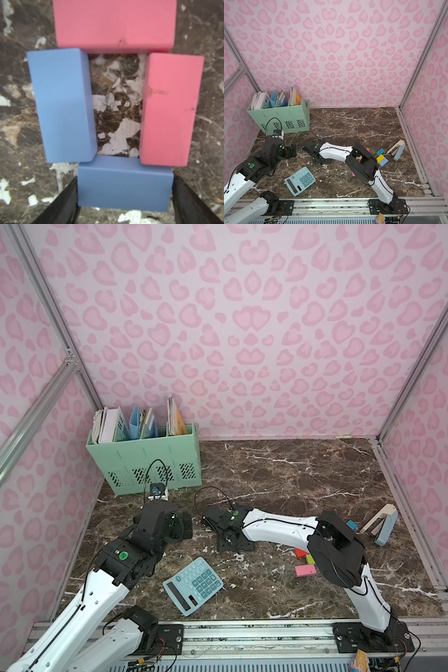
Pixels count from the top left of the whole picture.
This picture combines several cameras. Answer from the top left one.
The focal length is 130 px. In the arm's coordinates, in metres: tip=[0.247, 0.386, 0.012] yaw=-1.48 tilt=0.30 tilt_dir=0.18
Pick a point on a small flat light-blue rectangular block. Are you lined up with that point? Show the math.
Small flat light-blue rectangular block: pixel (124, 192)
Going straight down, the gripper lands at: (127, 183)
Error right in the image ≈ -0.001 m
Error up in the image ≈ 0.006 m (measured in the arm's xy plane; from this camera angle, the point appears below the landing spot)
Image right, in the arm's axes = (cos(yaw), sin(yaw)) = (cos(-1.48), sin(-1.48)) = (0.091, -0.996)
Image up, in the arm's axes = (-sin(yaw), cos(yaw)) = (0.996, 0.091)
Move = error right · image right + error up · image up = -0.001 · (0.091, -0.996) + 0.006 · (0.996, 0.091) = (0.006, 0.002) m
Target = tip + move = (0.247, 0.386) + (0.006, 0.002) = (0.253, 0.388) m
Length of the move = √(0.006² + 0.002²) = 0.006 m
Lined up (within 0.02 m)? 0.006 < 0.02, so yes
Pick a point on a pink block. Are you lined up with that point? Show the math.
Pink block: pixel (171, 110)
Going straight down, the gripper lands at: (127, 183)
Error right in the image ≈ 0.025 m
Error up in the image ≈ 0.055 m
Image right, in the arm's axes = (cos(yaw), sin(yaw)) = (cos(-1.48), sin(-1.48)) = (0.091, -0.996)
Image up, in the arm's axes = (-sin(yaw), cos(yaw)) = (0.996, 0.091)
Move = error right · image right + error up · image up = 0.025 · (0.091, -0.996) + 0.055 · (0.996, 0.091) = (0.057, -0.020) m
Target = tip + move = (0.247, 0.386) + (0.057, -0.020) = (0.304, 0.366) m
Length of the move = √(0.057² + (-0.020)²) = 0.060 m
Lined up (within 0.02 m)? 0.060 ≥ 0.02, so no
